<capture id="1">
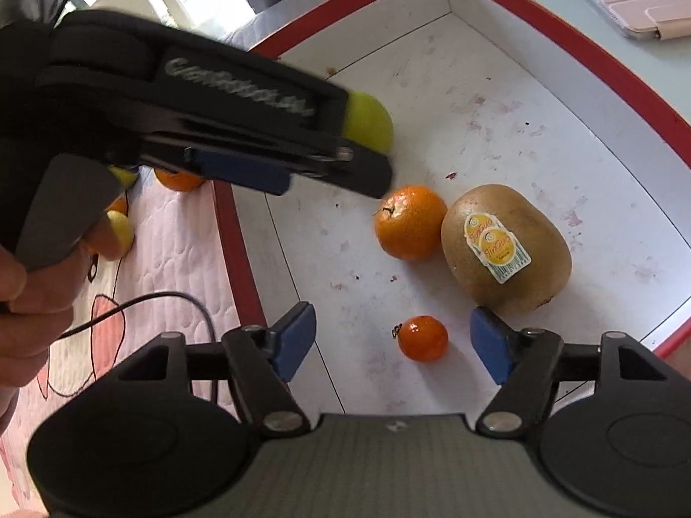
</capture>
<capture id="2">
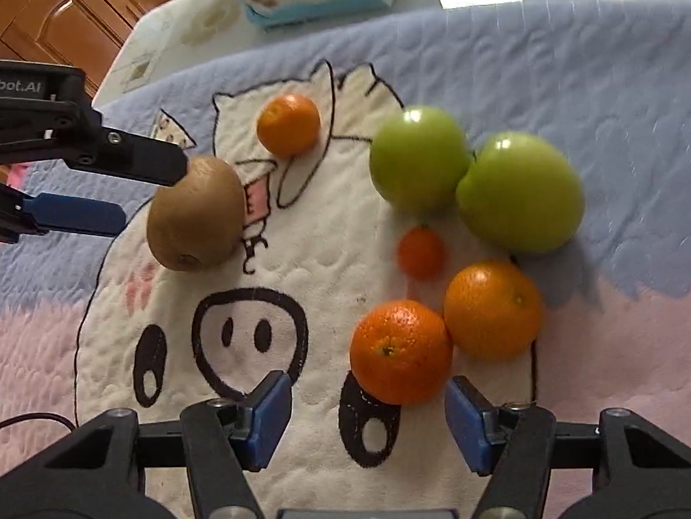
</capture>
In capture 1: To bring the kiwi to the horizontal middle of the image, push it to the left.
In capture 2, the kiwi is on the left.
